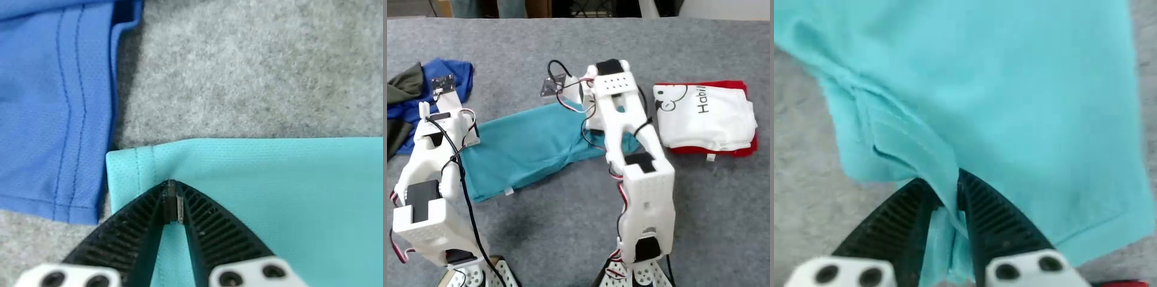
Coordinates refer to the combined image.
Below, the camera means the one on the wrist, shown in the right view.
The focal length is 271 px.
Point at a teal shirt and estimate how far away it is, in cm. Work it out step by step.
Location: (1013, 89)
Opposite edges: (836, 133), (1141, 133)
Apparent size = 1141 − 836 = 305 px
True size ≈ 16.3 cm
Distance = focal length × true size / apparent size = 271 × 16.3 / 305 = 14.5 cm
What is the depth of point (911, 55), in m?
0.129
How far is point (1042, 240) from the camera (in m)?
0.086
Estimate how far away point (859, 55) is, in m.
0.130
